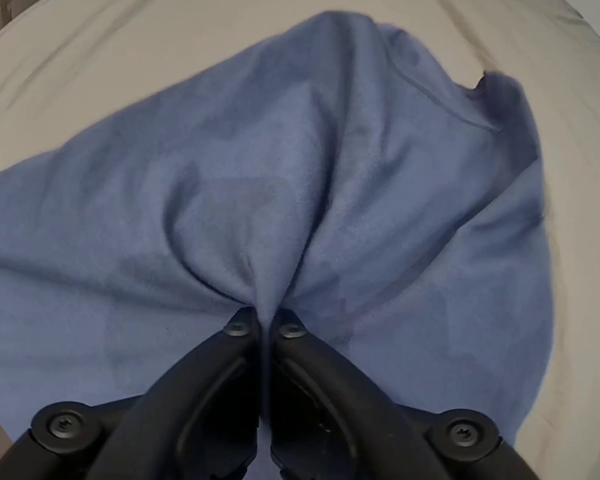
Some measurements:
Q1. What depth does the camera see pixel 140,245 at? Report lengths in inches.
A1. Close to 4.9 in.

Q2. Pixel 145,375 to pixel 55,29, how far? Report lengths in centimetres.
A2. Best guess: 34.6 cm.

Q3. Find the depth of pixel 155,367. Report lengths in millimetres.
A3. About 118 mm.

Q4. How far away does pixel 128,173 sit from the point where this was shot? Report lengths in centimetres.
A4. Its depth is about 13.6 cm.

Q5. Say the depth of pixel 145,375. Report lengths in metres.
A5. 0.117 m from the camera.

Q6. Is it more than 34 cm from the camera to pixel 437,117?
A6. No.

